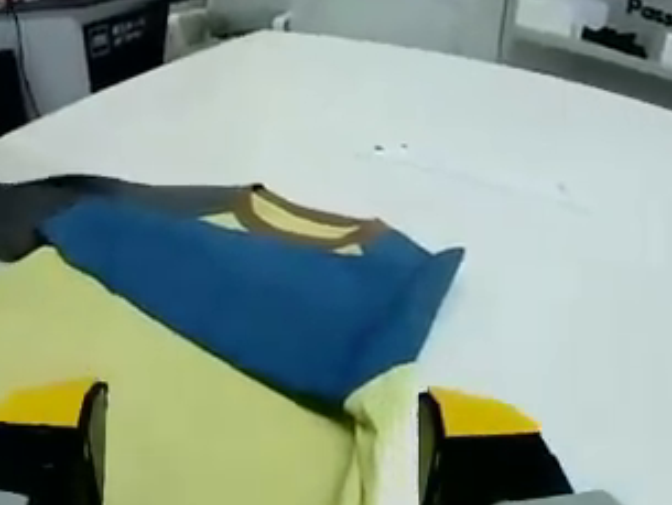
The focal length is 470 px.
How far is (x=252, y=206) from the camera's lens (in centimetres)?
41.6

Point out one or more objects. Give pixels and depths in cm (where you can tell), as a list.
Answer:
- long white table (666, 267)
- garment (258, 289): 32.8 cm

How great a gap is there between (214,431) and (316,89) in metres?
0.600

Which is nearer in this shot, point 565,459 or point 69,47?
point 565,459

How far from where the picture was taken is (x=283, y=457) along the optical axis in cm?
23.3

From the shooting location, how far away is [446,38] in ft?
3.601

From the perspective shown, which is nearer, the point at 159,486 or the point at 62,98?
the point at 159,486

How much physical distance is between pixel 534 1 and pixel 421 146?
5.491 ft

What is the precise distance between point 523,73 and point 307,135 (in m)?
0.646

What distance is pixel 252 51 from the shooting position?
91.1cm

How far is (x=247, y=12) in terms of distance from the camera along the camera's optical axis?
7.089 feet

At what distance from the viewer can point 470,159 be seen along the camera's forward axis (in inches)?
21.34

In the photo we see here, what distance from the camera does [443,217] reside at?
1.430 ft

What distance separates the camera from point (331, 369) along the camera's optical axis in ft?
0.903

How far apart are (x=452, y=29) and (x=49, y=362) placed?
1.158m

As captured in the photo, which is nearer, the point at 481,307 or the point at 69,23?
the point at 481,307

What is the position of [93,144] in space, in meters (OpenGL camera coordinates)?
(-0.297, 0.129, -0.507)

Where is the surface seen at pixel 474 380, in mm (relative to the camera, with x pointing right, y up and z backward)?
(91, -84, -286)
